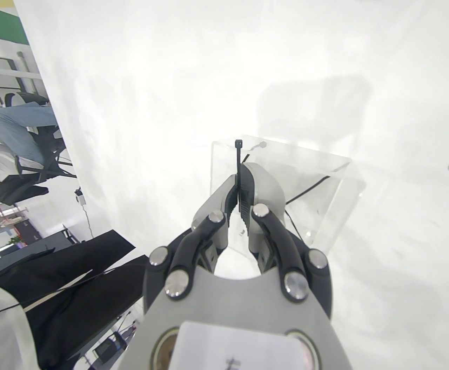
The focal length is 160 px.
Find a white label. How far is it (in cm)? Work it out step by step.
Position in the image: (203, 346)
Opposite edges: (175, 345), (301, 345)
Size in the image = 301 - 175 = 126 px
True size ≈ 3.5 cm
Depth = focal length · true size / size in the image = 160 · 3.5 / 126 = 4.4 cm
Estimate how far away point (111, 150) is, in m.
0.27
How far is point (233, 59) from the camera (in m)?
0.13
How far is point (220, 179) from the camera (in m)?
0.17
